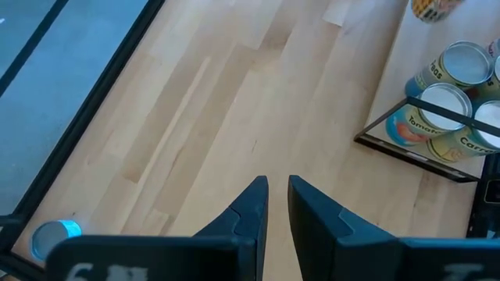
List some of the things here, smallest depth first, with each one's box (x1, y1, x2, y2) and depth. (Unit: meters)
1. tin can: [427, 101, 500, 162]; 0.346 m
2. tin can: [405, 41, 494, 97]; 0.354 m
3. tin can: [386, 83, 473, 146]; 0.365 m
4. tin can: [30, 220, 82, 261]; 0.415 m
5. wooden shelf: [366, 0, 500, 178]; 0.474 m

